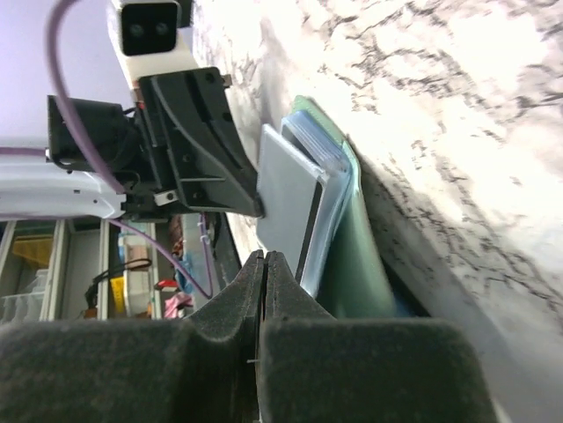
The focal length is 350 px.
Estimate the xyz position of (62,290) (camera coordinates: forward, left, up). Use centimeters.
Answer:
(237.5, 154.1, -53.1)

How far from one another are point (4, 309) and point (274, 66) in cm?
267.3

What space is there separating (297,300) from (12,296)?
2820 mm

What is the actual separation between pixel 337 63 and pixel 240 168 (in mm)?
93

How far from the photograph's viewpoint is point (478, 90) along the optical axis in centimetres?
10.8

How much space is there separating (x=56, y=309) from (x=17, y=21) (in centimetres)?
210.7

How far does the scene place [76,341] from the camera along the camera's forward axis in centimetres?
3.3

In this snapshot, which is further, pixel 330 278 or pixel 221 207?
pixel 221 207

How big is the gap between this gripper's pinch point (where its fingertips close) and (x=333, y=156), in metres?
0.060

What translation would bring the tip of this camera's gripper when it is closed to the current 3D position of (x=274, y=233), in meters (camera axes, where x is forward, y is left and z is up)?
(0.070, 0.000, 0.007)

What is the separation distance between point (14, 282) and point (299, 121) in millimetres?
2936

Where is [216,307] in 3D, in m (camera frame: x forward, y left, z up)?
(0.087, 0.017, -0.023)

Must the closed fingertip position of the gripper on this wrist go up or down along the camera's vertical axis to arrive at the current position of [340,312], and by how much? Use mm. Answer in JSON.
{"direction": "down", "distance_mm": 29}

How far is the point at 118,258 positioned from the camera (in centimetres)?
254.3

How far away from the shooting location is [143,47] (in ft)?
0.816

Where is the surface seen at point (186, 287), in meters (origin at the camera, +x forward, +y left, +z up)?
(0.964, 0.275, -0.206)

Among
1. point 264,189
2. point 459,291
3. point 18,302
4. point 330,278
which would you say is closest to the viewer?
point 459,291

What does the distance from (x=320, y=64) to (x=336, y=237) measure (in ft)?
0.340

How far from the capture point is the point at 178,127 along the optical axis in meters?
0.241

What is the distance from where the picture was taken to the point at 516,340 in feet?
0.339

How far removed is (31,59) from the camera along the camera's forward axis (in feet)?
2.062

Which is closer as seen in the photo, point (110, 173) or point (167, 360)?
point (167, 360)

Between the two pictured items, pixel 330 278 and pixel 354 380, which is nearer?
pixel 354 380

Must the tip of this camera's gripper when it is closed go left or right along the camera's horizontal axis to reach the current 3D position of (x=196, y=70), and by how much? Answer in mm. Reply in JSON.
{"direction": "left", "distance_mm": 59}

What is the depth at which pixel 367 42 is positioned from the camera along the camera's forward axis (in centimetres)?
15.8

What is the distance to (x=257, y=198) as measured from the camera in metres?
0.224

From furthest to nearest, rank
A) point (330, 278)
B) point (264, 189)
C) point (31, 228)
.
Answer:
1. point (31, 228)
2. point (264, 189)
3. point (330, 278)
